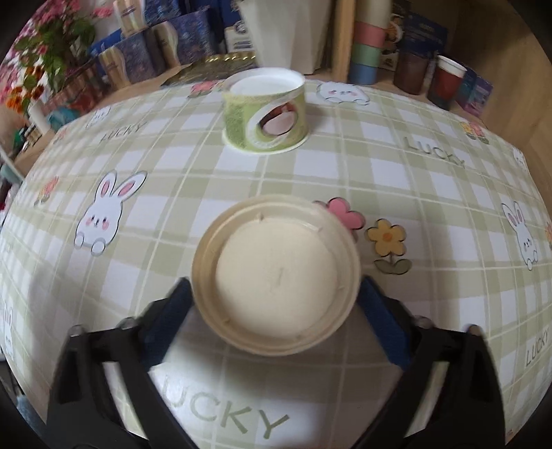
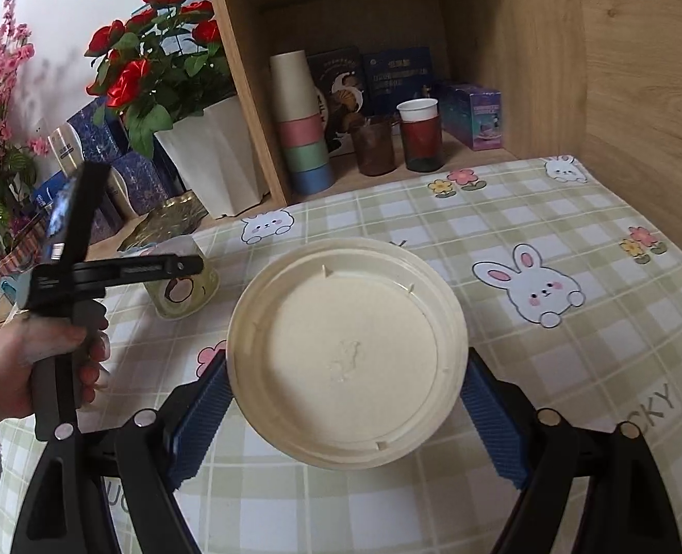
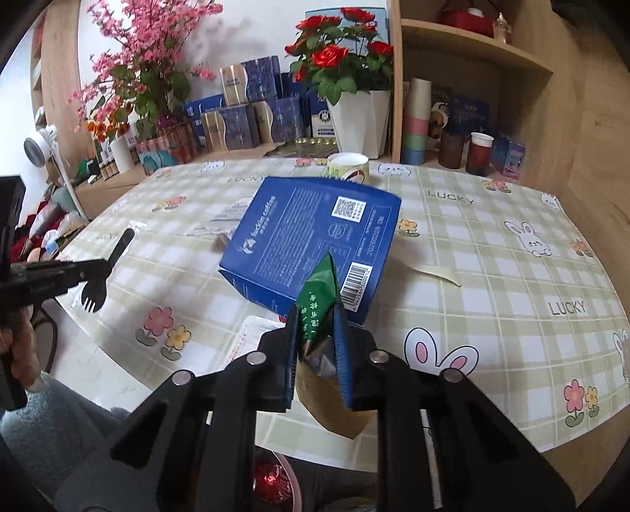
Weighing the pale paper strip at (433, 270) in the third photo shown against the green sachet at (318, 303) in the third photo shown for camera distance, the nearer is the green sachet.
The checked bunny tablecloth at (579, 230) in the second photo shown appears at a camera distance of 0.26 m.
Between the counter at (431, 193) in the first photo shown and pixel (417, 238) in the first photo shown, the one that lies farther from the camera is the counter at (431, 193) in the first photo shown.
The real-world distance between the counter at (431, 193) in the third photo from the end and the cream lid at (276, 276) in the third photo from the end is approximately 0.15 m.
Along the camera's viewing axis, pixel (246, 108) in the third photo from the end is 0.14 m out.
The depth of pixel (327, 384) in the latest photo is 0.09 m.
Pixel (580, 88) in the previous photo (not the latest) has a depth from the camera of 0.33 m.
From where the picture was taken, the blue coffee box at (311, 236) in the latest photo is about 0.21 m away.
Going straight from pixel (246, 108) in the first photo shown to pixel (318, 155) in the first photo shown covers 0.07 m.
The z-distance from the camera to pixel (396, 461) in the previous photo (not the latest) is 0.15 m.
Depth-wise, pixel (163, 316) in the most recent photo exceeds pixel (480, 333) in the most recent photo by 0.04 m.
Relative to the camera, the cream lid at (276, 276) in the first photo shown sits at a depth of 0.12 m.
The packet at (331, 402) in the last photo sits 0.10 m from the camera.
